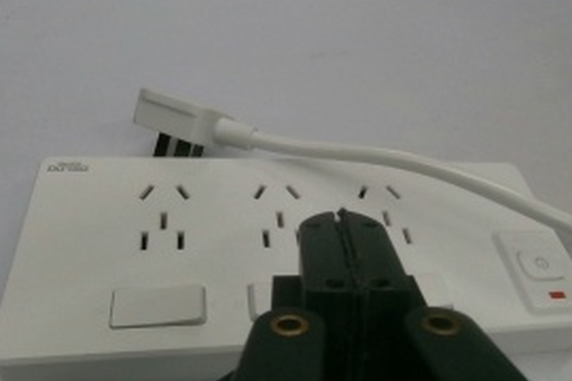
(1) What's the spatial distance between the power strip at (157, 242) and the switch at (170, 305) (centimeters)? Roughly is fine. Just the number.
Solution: 3
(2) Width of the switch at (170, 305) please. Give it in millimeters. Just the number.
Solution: 12
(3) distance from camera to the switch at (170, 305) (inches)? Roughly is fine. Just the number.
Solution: 6
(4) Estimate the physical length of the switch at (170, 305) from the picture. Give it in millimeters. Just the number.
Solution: 29
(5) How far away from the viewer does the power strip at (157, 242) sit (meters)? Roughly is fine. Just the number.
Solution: 0.17
